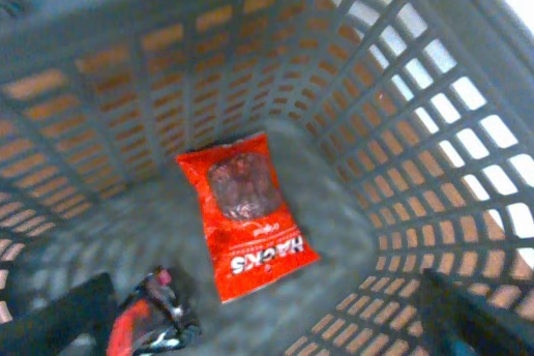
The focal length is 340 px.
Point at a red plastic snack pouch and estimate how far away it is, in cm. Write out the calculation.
Pixel: (260, 250)
Edges: (220, 145), (271, 281)
Size in pixels = √((271 - 220)² + (281 - 145)²) = 145 px
Actual size ≈ 16.2 cm
Depth = focal length · actual size / size in pixels = 340 · 16.2 / 145 = 38.0 cm
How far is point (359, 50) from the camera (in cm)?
31.7
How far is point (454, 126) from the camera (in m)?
0.278
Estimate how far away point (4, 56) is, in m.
0.160
